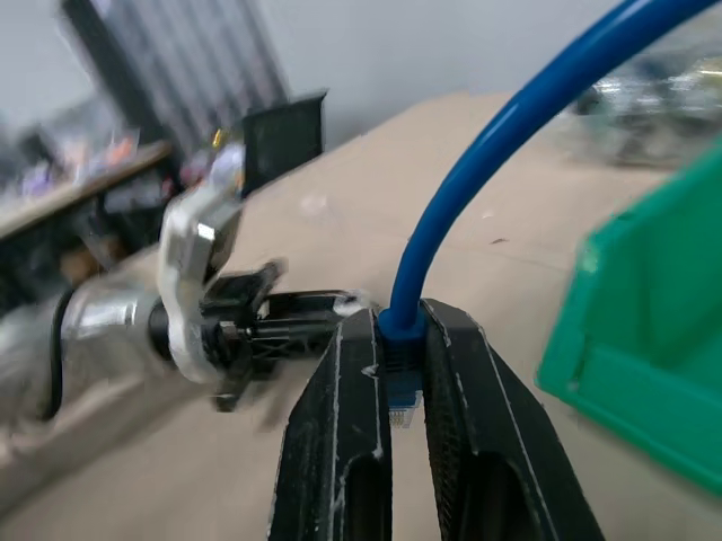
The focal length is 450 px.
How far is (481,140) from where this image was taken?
6.7 cm

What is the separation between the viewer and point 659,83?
33.4 centimetres

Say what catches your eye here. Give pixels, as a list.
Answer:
- cable (496, 159)

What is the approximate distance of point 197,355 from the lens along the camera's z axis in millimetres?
244

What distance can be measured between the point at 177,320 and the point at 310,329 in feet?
0.238

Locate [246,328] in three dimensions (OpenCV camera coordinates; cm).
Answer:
(-6.3, 3.4, 25.8)

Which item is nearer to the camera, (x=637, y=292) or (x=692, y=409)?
(x=692, y=409)

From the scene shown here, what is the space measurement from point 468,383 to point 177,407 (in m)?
0.270

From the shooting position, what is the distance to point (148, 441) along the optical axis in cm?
27.4

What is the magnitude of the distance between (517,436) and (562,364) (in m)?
0.127

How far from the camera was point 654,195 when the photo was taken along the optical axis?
7.83 inches

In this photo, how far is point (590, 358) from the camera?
16.3 centimetres

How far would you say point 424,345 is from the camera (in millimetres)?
86

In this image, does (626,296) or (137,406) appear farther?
(137,406)

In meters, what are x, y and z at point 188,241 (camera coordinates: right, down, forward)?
(-0.082, -0.014, 0.220)

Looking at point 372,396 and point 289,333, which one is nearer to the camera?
point 372,396

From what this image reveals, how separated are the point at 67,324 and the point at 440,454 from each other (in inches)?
10.33

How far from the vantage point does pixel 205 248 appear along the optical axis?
222 millimetres
